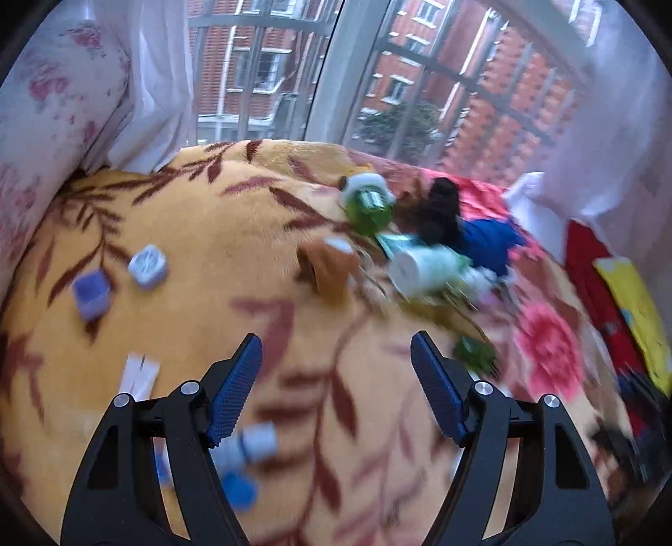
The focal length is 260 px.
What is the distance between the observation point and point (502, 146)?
510 millimetres

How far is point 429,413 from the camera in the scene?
184 mm

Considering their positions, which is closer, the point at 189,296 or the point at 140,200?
the point at 189,296

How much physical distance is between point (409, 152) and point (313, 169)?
0.310 m

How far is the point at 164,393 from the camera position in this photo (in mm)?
133

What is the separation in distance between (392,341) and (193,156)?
34.9cm

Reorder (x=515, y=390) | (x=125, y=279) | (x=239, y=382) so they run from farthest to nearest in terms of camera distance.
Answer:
(x=515, y=390), (x=125, y=279), (x=239, y=382)

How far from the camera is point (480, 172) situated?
0.569 m

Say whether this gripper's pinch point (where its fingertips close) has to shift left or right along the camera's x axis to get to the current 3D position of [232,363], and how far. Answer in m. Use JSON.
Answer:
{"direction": "left", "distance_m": 0.040}

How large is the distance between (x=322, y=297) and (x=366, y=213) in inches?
4.28

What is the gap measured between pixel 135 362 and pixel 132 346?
0.64 inches

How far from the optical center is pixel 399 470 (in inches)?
5.85

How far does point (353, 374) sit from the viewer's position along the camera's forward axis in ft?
0.620

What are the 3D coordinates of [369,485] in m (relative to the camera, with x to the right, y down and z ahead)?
(0.022, 0.151, 0.137)

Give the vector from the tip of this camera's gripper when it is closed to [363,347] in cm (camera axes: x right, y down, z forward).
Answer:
(2.2, 2.7, 7.7)

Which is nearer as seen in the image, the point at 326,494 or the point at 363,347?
the point at 326,494

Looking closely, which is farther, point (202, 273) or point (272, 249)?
point (272, 249)

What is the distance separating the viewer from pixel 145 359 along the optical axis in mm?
140

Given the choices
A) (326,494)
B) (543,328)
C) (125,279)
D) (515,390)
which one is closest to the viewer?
(326,494)

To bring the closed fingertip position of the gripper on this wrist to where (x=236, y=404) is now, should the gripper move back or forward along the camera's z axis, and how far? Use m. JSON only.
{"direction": "back", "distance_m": 0.050}

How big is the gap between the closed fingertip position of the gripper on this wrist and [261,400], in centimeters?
7.8

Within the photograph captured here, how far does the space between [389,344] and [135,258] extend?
0.781 feet

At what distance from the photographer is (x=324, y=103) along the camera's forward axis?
317 mm

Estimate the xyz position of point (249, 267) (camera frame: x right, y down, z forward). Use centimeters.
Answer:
(-8.0, -0.5, 22.4)

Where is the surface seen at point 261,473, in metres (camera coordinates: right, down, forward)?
(-0.049, 0.128, 0.123)

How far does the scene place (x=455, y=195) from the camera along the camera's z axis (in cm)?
27.9

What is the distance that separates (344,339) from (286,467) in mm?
112
